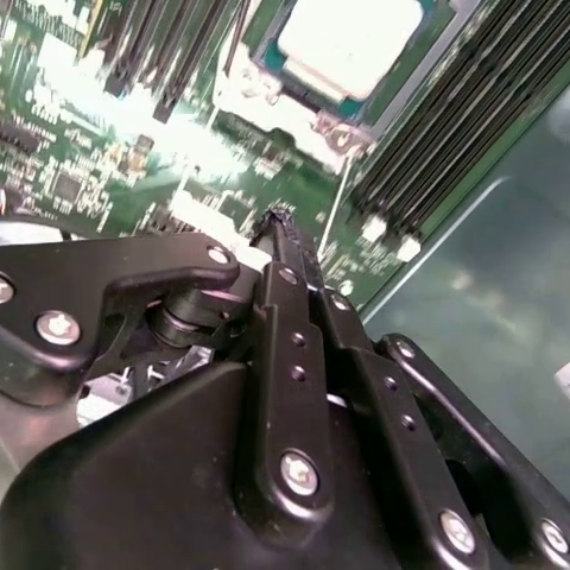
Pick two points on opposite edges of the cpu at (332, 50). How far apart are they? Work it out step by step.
Physical size ≈ 4.7 cm
Opposite edges: (279, 50), (401, 50)
Size in the image = 401 - 279 = 122 px
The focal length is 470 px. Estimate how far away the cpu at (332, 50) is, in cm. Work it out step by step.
Distance from the camera = focal length · physical size / size in the image = 470 · 4.7 / 122 = 18.1 cm
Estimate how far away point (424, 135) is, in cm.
20.4
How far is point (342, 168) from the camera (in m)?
0.213
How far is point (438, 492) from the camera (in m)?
0.073
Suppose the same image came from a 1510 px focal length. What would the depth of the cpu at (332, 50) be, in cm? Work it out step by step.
Distance from the camera = focal length · physical size / size in the image = 1510 · 4.7 / 122 = 58.2 cm
